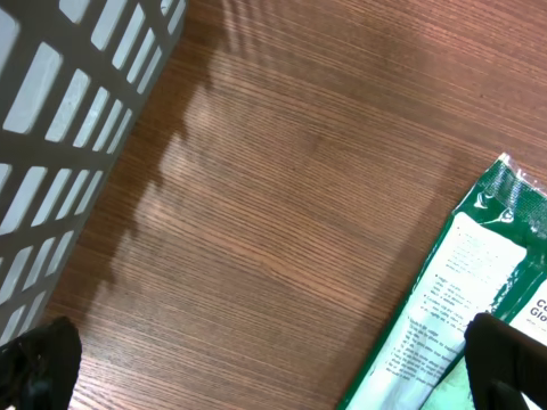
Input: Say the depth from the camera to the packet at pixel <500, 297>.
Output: Approximately 9.6 in.
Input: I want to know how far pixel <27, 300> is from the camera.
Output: Its depth is about 8.1 in.
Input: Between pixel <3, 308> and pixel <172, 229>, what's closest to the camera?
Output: I'd say pixel <3, 308>.
